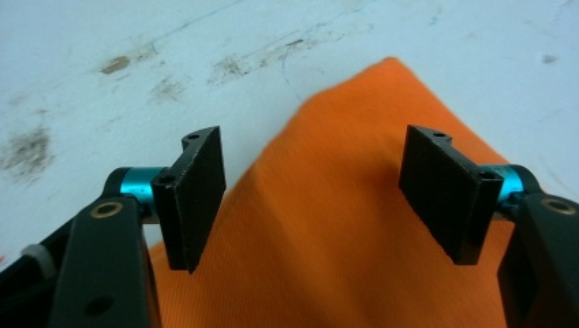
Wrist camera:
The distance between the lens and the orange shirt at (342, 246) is 0.113 m.
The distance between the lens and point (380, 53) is 0.159 m.
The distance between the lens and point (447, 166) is 0.081 m.
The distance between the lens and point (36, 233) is 0.130 m.
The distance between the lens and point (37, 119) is 0.162 m.
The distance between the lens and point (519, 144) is 0.126 m.
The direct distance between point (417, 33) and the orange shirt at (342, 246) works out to 0.126 m.
